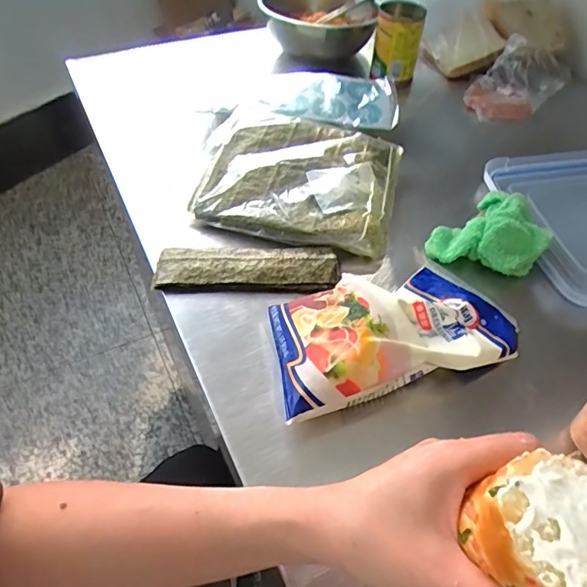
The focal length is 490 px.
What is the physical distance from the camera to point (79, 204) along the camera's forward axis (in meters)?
2.05

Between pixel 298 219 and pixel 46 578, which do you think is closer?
pixel 46 578

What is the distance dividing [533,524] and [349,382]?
0.20 m

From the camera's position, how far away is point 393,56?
31.71 inches

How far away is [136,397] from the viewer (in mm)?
1362

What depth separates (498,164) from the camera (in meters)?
0.67

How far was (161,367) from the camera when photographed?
1428 millimetres

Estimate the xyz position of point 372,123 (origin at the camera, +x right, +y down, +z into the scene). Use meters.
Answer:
(0.114, -0.245, 0.709)

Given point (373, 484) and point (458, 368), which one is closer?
point (373, 484)

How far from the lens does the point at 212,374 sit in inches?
17.89

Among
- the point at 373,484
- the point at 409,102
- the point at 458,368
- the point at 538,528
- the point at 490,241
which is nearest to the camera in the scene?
the point at 538,528

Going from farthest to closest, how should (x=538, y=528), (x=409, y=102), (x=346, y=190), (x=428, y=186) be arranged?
(x=409, y=102)
(x=428, y=186)
(x=346, y=190)
(x=538, y=528)

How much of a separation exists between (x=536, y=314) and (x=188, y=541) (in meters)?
0.43

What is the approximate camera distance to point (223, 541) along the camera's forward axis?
27.2cm

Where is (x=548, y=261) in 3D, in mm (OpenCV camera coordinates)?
(281, -35, 542)

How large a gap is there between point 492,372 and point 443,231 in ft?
0.59

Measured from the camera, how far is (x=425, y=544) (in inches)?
9.48

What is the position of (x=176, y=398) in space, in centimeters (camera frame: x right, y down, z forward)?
(-32.4, 29.2, 136.4)

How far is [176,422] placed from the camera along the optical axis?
52.50 inches

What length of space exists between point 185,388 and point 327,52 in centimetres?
92.9

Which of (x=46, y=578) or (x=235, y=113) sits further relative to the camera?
(x=235, y=113)

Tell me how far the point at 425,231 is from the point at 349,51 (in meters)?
0.47

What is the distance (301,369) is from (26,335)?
1423 millimetres
